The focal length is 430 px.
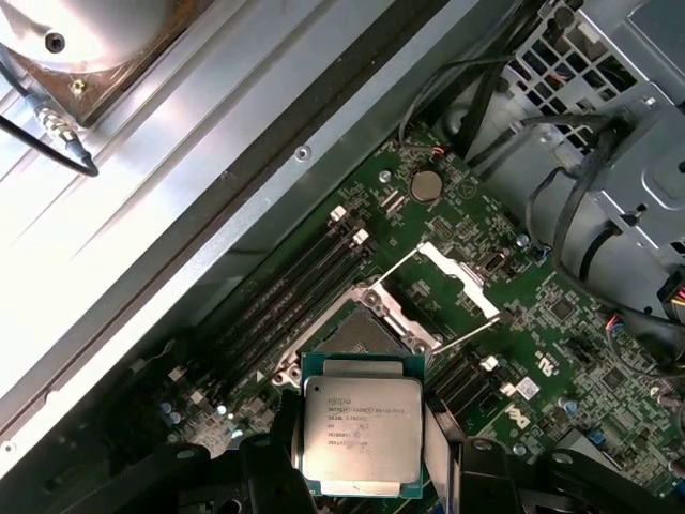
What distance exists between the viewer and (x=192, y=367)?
28.4 cm

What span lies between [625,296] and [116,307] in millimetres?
320

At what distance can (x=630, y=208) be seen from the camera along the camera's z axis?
7.94 inches

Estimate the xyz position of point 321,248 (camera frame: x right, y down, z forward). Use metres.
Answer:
(-0.013, -0.011, 0.287)

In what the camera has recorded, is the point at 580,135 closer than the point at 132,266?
No

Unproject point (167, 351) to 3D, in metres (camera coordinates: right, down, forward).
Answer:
(-0.115, 0.057, 0.280)

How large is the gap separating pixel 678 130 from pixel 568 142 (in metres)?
0.093

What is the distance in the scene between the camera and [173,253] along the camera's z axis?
5.40 inches

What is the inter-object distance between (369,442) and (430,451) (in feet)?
0.074

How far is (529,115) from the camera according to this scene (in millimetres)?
299

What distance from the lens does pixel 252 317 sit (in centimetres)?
29.0

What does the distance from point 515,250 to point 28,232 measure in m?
0.355

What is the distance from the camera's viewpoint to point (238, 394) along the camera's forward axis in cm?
29.3

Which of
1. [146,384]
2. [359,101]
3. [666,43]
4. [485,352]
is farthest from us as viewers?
[146,384]

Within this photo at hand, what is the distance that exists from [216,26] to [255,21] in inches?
1.14

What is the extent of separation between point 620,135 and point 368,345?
189 millimetres

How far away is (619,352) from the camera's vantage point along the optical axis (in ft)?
0.937

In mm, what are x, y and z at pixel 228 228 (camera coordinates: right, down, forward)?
(-36, -12, 138)

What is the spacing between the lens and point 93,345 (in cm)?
13.9

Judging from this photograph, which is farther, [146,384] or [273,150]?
[146,384]

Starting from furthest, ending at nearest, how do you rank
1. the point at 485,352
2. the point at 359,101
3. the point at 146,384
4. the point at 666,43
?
the point at 146,384, the point at 485,352, the point at 666,43, the point at 359,101

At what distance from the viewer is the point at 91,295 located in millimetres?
320

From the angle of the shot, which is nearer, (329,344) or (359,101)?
(359,101)
